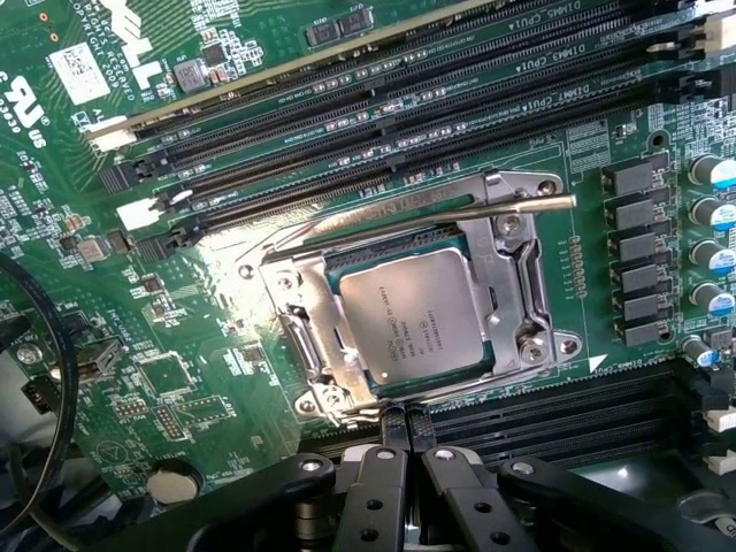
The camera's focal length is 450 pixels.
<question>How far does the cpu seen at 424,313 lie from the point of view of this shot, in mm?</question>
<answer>141 mm</answer>
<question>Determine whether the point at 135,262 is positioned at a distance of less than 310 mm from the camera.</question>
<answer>Yes</answer>
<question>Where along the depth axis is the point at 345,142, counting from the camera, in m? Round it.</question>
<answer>0.13 m</answer>
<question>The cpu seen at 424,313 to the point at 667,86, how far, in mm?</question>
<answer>87 mm</answer>
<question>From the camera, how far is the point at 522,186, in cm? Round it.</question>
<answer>13 cm</answer>
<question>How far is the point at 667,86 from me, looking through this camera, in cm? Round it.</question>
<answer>11 cm</answer>
